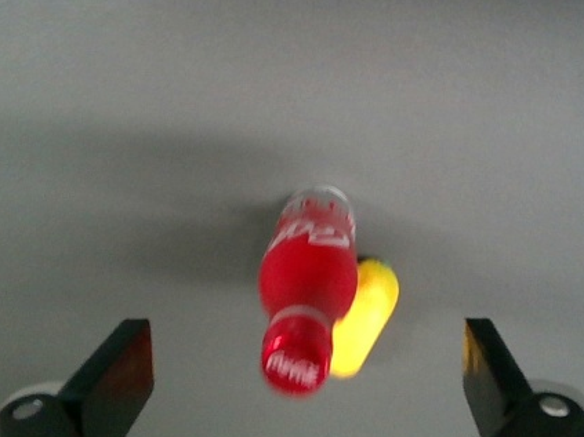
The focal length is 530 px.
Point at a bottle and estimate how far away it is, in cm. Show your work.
Pixel: (308, 276)
Endpoints: (260, 290), (355, 290)
Span in pixels = 355 - 260 = 95 px
True span ≈ 4.5 cm
Depth = focal length * true span / span in pixels = 530 * 4.5 / 95 = 25.1 cm
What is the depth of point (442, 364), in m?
0.389
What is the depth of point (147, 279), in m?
0.378
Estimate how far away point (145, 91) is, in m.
0.358
